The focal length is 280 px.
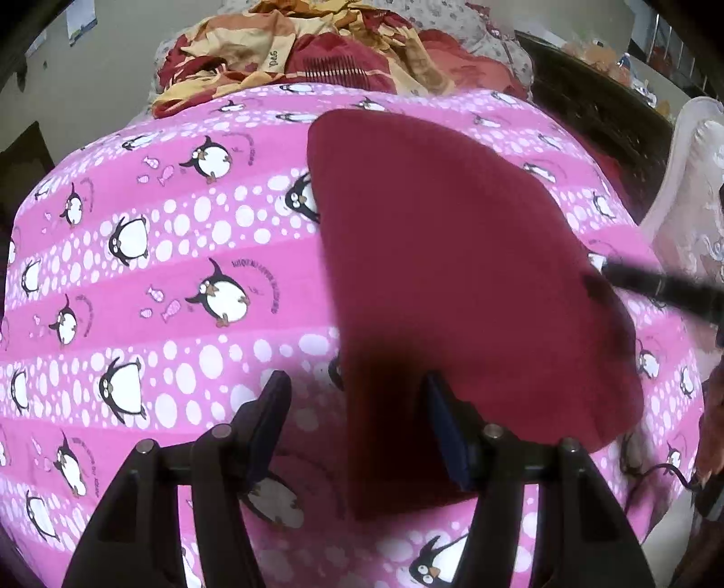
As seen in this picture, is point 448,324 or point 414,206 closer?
point 448,324

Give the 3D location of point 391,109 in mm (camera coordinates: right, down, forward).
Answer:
(47, -268, 317)

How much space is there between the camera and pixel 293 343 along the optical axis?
175mm

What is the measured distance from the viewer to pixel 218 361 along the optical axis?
0.17 meters

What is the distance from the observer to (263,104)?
27.5 centimetres

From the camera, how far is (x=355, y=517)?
11.9 centimetres

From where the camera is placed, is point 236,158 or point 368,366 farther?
point 236,158

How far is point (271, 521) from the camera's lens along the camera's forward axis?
0.379 ft

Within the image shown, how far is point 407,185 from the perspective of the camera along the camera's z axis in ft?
0.54

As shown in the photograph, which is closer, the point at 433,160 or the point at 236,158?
the point at 433,160

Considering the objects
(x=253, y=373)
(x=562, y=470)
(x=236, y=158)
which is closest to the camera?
(x=562, y=470)

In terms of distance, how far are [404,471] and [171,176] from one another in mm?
295

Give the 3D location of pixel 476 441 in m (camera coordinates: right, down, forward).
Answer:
(0.035, 0.042, 0.070)

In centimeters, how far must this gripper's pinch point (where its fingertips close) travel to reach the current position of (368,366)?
0.7

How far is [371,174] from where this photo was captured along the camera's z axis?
0.547 ft

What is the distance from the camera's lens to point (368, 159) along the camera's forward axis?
0.17m

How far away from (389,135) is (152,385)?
0.25 metres

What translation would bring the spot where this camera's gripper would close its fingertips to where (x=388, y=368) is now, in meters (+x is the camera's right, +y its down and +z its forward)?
(0.015, -0.003, 0.001)

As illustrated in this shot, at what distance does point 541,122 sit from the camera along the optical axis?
340 mm

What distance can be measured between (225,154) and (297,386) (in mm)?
209

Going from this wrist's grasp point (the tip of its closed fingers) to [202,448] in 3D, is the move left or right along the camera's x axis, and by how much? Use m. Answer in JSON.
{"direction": "left", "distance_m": 0.045}

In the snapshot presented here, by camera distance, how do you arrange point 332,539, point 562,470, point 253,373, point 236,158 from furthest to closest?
point 236,158, point 253,373, point 332,539, point 562,470

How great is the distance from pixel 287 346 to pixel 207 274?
91 millimetres

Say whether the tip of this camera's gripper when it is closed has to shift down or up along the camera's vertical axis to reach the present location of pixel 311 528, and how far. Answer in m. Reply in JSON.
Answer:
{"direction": "down", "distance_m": 0.090}

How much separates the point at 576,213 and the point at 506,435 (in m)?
0.33

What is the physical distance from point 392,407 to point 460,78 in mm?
860

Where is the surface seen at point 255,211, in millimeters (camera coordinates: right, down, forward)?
(-83, -74, 207)
